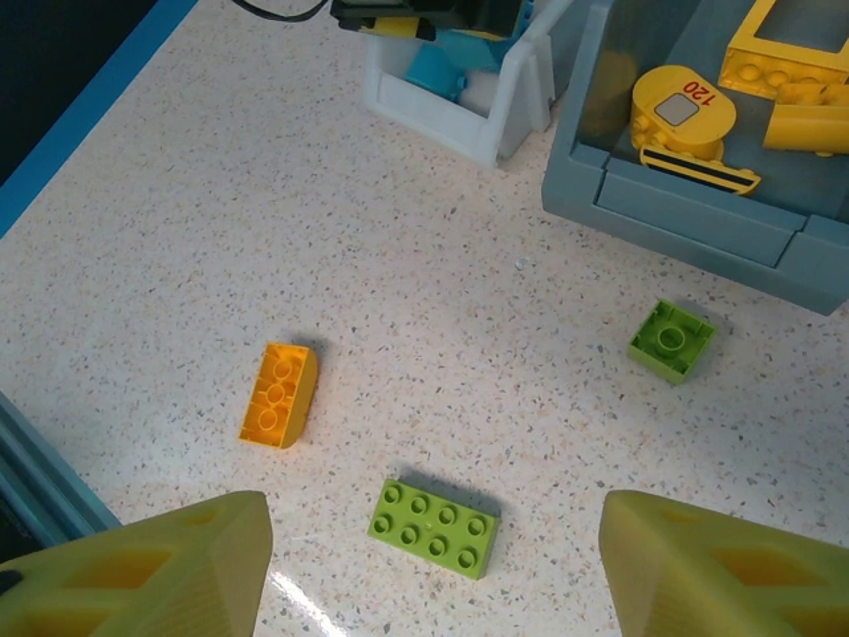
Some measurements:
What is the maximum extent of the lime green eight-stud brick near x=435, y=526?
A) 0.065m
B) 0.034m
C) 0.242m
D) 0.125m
A
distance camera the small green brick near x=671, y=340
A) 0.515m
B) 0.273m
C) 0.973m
B
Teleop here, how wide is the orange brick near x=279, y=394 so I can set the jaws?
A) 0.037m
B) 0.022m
A
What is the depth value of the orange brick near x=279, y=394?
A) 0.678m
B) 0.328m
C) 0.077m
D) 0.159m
B
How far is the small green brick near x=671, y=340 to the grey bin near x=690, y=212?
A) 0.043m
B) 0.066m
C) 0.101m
B
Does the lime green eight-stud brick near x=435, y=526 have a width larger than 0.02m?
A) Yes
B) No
A
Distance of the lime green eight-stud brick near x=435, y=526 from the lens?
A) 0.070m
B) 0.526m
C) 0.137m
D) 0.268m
D
